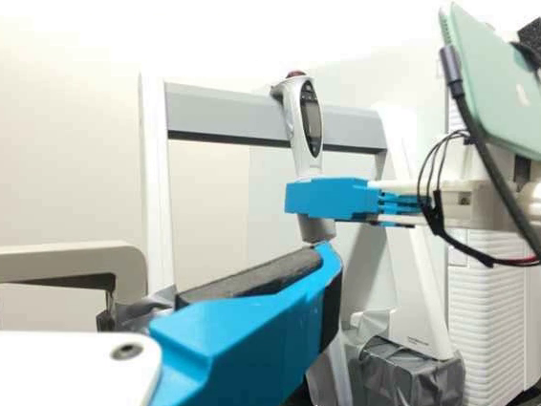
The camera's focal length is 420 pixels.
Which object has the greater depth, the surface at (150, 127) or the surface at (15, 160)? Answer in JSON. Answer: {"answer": "surface at (15, 160)"}
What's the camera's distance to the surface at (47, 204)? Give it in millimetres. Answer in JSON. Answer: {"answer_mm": 893}
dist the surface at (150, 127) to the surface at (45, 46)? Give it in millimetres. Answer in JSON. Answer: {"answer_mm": 711}
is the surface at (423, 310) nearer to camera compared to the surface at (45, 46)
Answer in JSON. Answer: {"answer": true}
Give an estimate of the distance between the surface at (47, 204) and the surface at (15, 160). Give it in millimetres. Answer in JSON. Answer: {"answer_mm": 107}
